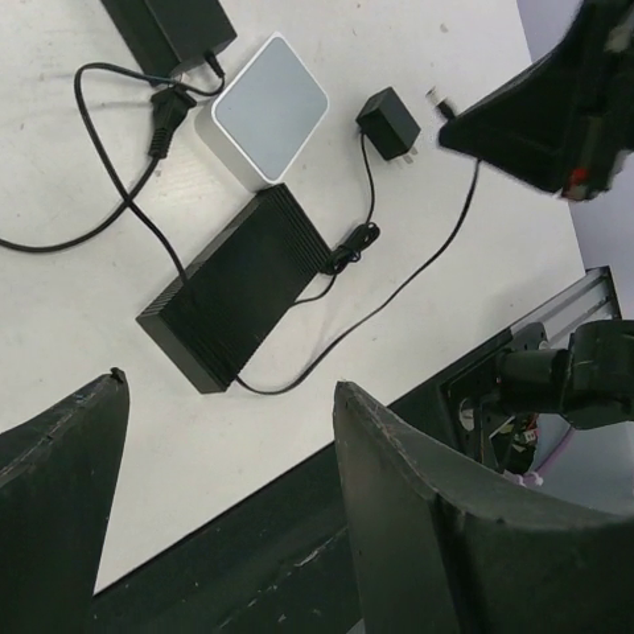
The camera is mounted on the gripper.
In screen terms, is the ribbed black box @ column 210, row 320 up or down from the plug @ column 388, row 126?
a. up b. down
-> b
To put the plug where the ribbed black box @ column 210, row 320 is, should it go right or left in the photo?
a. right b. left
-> b
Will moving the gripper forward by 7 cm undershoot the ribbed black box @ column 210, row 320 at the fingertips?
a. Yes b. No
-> a
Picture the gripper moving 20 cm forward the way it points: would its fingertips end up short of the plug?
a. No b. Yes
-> b
